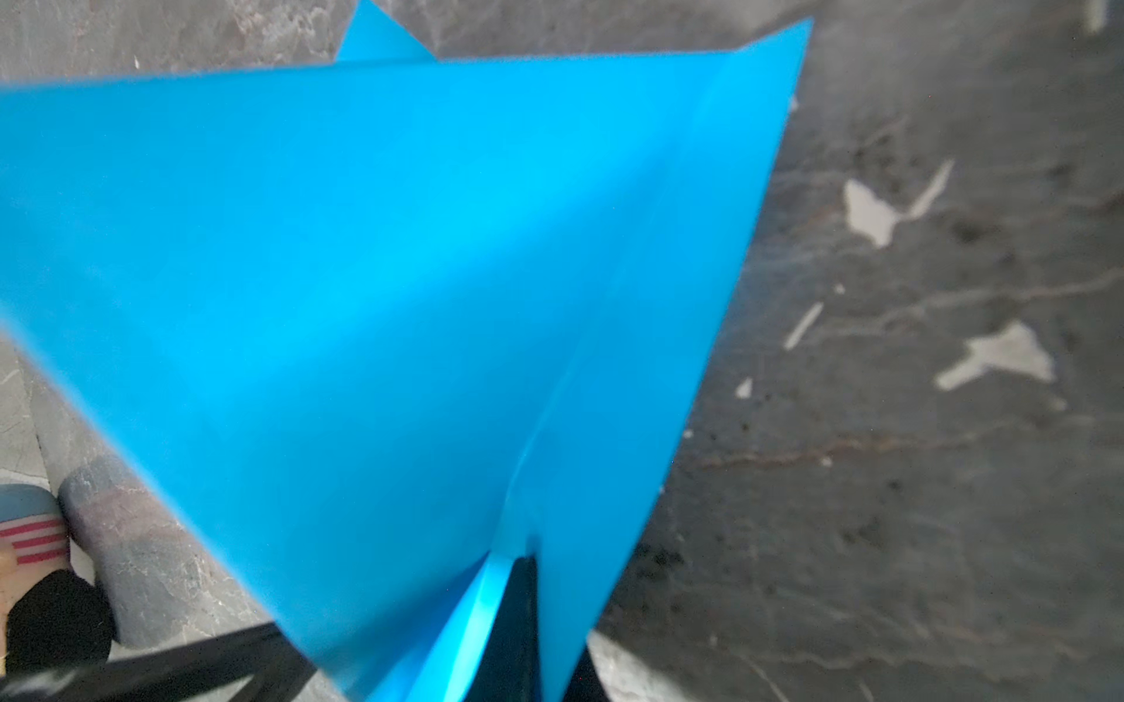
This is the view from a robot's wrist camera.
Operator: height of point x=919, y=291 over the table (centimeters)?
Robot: 0.0
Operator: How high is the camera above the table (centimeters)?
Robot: 7.6
